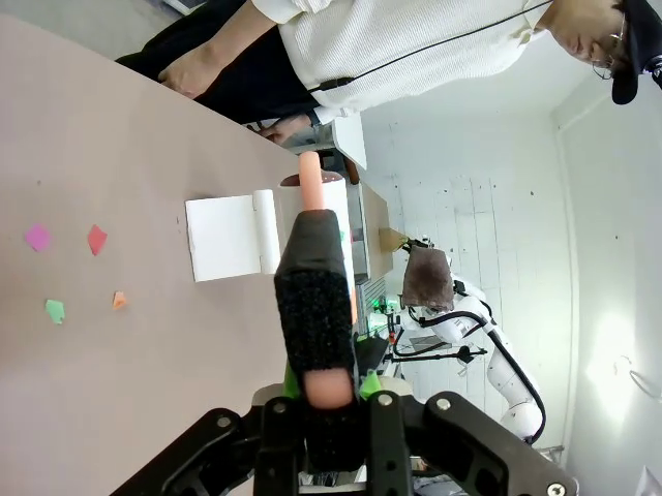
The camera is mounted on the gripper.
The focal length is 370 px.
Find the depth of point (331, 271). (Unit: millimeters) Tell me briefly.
From the lens, point (331, 271) is about 94 millimeters away.
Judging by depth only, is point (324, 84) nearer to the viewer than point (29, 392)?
No
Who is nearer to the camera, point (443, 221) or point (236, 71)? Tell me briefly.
For point (443, 221) versus point (236, 71), closer to the camera is point (236, 71).
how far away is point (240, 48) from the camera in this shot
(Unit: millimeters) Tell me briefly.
Point (240, 48) appears at a camera distance of 537 millimeters.
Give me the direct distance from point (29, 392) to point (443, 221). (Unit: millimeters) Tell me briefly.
distance from point (29, 392) to point (443, 221) is roughly 3879 millimeters
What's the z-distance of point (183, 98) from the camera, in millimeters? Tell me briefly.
The estimated depth of point (183, 98) from the camera is 429 millimeters.
